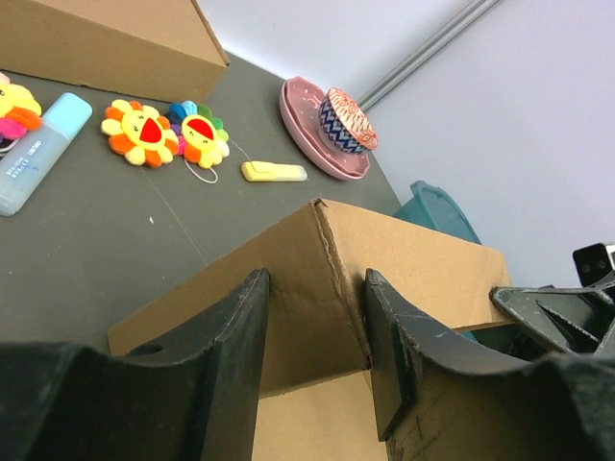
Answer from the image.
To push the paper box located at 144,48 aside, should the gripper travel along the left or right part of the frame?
left
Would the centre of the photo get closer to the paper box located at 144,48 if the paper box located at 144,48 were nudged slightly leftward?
no
